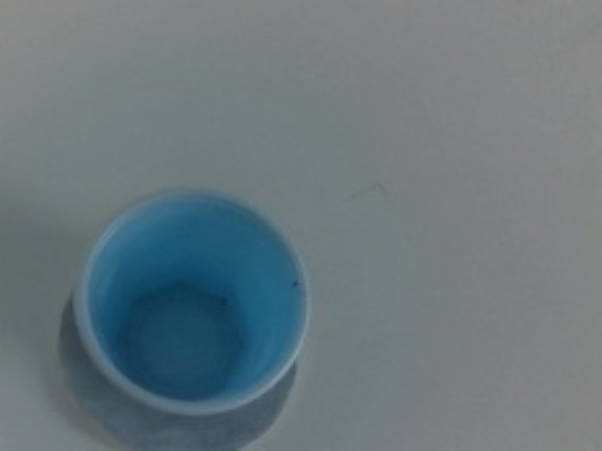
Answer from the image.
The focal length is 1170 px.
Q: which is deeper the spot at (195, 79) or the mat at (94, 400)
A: The spot at (195, 79).
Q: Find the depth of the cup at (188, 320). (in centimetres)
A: 43.5 centimeters.
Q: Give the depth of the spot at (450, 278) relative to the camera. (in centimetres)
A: 47.5 centimeters.
